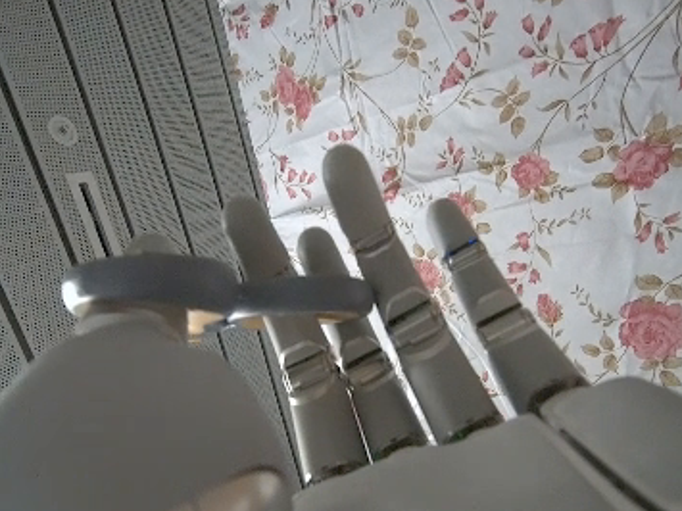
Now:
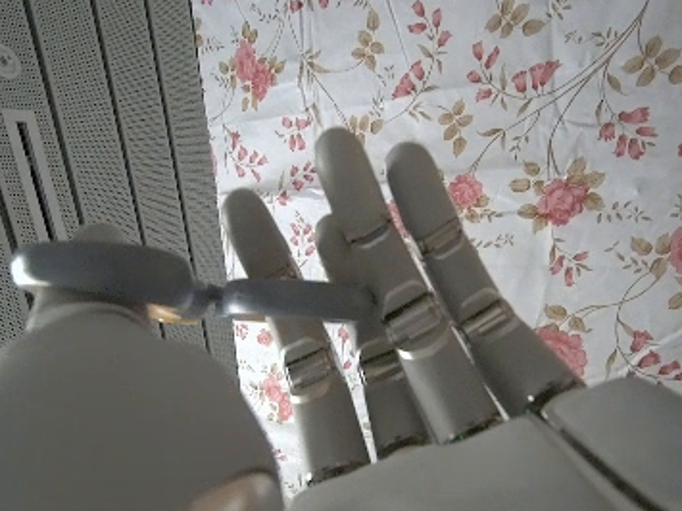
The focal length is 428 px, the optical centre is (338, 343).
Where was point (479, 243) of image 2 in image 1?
[551, 223]
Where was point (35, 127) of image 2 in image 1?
[95, 186]
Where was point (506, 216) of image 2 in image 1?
[579, 189]
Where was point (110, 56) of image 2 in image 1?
[152, 107]
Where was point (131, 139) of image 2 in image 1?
[179, 180]
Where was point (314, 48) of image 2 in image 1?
[353, 58]
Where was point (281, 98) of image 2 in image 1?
[325, 114]
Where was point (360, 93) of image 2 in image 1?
[405, 92]
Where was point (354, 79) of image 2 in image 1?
[398, 80]
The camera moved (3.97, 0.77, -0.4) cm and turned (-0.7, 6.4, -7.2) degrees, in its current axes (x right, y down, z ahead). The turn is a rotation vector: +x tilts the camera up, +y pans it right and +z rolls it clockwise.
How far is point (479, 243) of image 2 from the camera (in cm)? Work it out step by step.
Match in image 1: (551, 223)
Lens distortion: small, but non-square pixels can throw off triangulation
Estimated depth ≈ 63.7 cm
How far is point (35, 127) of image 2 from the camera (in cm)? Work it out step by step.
Match in image 1: (95, 186)
Lens distortion: small, but non-square pixels can throw off triangulation
Estimated depth ≈ 118.5 cm
